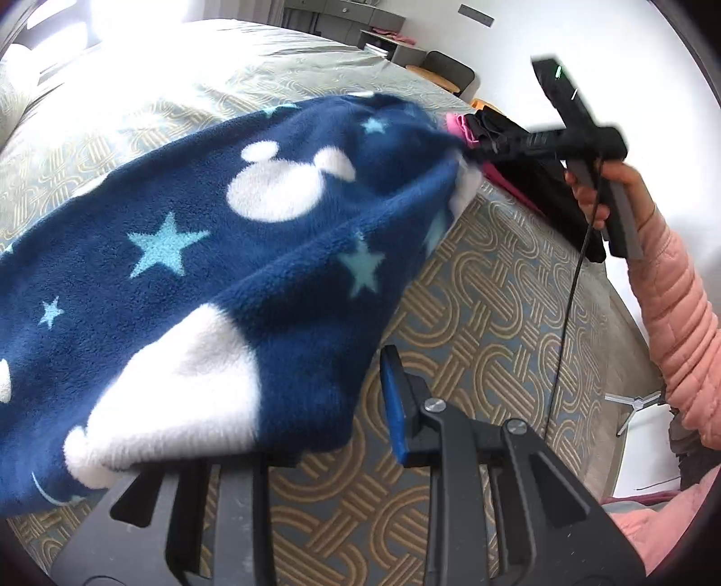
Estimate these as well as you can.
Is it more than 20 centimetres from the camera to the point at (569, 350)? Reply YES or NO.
YES
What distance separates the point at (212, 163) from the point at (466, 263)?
25.5 centimetres
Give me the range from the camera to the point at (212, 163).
18.4 centimetres
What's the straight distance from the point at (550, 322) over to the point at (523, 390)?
10.9 centimetres
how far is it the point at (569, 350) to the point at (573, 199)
28.2 centimetres
